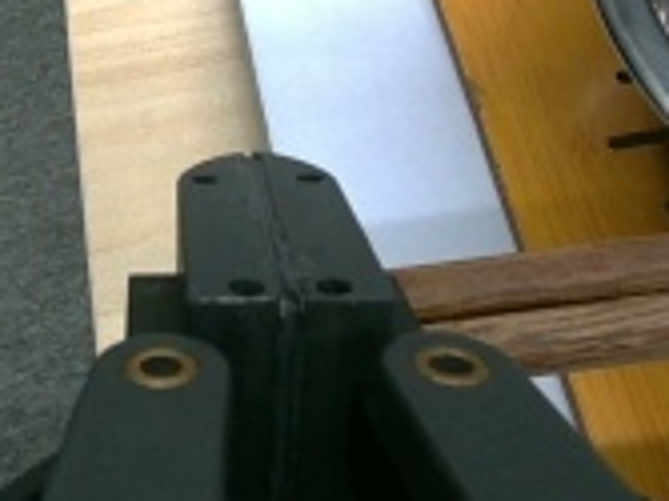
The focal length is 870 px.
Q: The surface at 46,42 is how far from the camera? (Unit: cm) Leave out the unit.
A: 102.0
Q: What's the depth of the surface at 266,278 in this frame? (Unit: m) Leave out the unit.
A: 0.083
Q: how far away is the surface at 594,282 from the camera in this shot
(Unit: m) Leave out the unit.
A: 0.106
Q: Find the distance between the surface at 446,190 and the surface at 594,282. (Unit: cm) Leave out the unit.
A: 7.3
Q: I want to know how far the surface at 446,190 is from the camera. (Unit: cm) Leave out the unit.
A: 17.7
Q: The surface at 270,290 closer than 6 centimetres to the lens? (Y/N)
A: N
